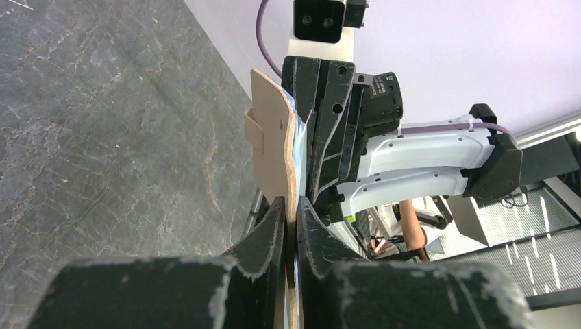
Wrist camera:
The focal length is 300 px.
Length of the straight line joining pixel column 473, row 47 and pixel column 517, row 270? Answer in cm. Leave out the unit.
423.7
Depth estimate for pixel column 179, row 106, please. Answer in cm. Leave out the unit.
45.1
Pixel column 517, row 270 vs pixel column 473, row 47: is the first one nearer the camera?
No.
